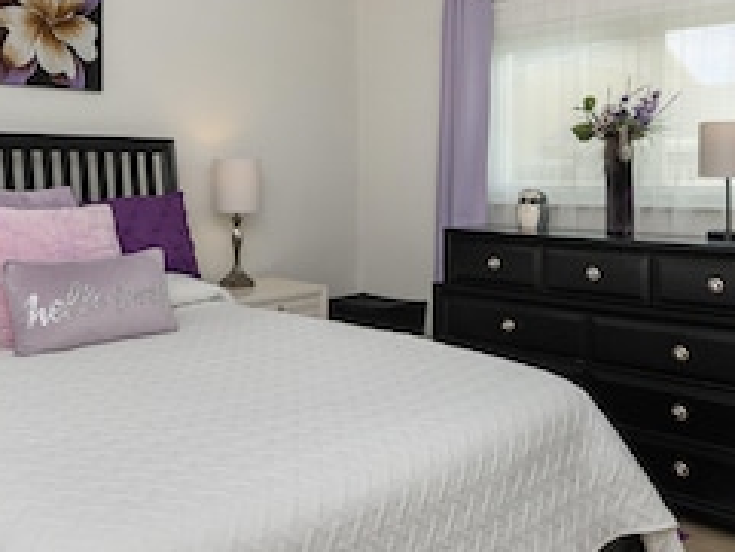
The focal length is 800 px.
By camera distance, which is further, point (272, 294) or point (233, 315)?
point (272, 294)

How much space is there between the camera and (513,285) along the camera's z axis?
11.6 ft

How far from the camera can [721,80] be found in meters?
3.40

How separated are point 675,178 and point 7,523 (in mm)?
3129

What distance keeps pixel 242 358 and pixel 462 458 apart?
82 centimetres

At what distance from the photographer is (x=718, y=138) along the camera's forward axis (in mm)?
3051

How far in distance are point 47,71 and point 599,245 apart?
2.37 m

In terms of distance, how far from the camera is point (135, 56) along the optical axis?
3.55 meters

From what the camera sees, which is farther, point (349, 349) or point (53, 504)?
point (349, 349)

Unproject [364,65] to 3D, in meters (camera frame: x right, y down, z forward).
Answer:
(-0.04, -1.26, 4.67)

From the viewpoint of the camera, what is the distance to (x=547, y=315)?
3.42 m

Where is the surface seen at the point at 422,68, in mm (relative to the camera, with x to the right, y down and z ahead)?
(286, -1167, 4401)

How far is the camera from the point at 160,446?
1.52 m

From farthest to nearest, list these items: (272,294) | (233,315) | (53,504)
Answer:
(272,294) → (233,315) → (53,504)

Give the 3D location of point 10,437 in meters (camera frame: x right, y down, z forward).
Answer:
(-0.69, 0.31, 1.53)

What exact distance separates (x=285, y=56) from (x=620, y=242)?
2056mm

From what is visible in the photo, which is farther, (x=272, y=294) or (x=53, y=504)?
(x=272, y=294)

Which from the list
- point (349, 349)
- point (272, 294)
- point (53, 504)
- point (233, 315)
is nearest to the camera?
point (53, 504)

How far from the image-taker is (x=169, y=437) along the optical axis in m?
1.58

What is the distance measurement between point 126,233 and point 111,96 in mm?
768

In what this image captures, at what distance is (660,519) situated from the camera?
2089 millimetres

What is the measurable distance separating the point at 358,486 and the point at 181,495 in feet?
1.02

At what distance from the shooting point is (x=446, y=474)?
1.58 m
